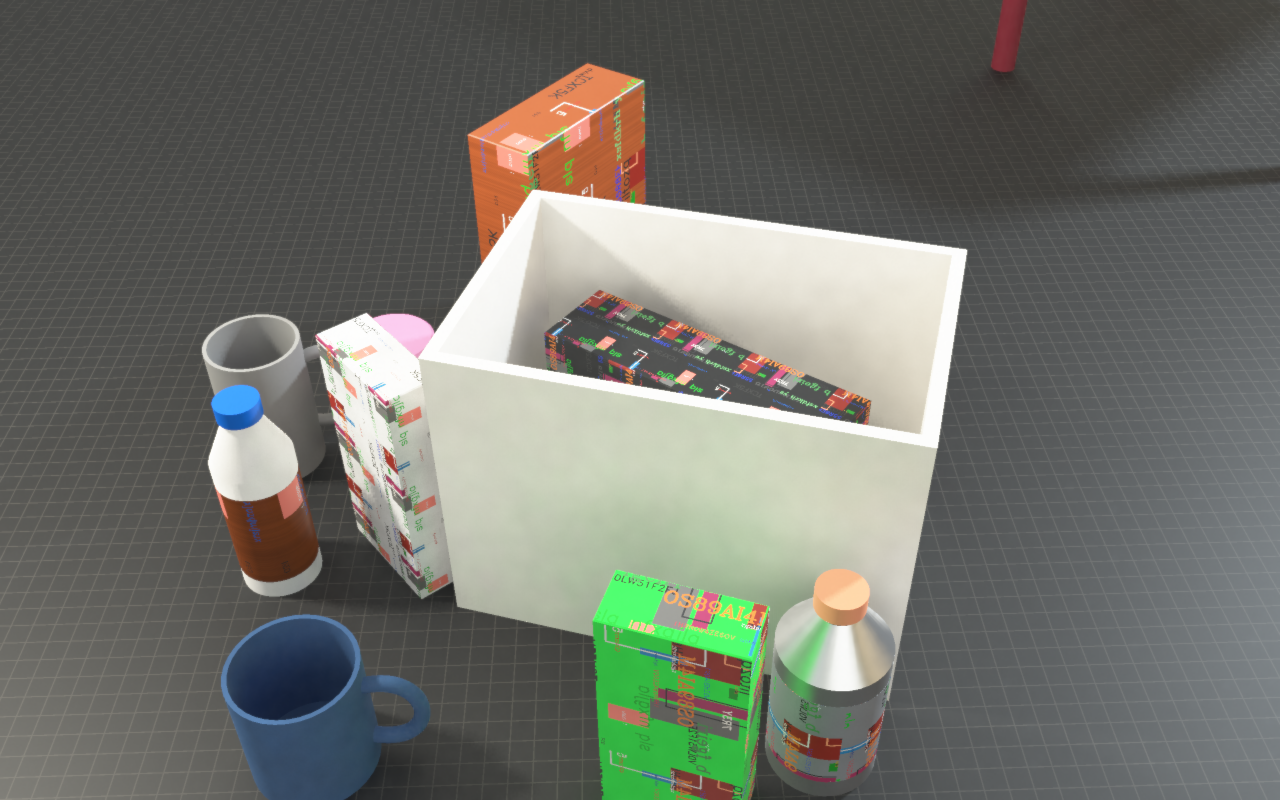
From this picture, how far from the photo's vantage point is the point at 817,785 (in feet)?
2.444

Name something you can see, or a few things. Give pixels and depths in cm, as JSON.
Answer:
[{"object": "box", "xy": [677, 691], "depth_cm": 65.7}, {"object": "mug", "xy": [301, 684], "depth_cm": 78.9}]

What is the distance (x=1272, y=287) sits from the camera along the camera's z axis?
1156mm

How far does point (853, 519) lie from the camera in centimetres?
71.3

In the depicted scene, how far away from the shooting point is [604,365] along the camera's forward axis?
821 millimetres

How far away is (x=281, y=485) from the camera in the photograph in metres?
0.823

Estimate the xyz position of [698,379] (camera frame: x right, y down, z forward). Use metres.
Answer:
(0.038, -0.013, 0.799)

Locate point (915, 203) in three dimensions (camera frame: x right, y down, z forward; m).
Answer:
(0.283, -0.202, 1.278)

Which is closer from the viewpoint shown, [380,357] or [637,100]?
[380,357]

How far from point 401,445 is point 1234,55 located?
1.251 m

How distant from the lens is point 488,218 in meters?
0.976

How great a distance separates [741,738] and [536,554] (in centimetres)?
20.6

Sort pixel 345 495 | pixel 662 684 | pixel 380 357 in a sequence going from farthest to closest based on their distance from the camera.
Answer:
1. pixel 345 495
2. pixel 380 357
3. pixel 662 684

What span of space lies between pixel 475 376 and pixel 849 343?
11.24 inches

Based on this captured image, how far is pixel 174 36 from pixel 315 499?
3.061ft

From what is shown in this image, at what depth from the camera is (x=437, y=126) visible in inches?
55.84

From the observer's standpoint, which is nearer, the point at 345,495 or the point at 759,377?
the point at 759,377

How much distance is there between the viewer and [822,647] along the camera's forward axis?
68.6 centimetres
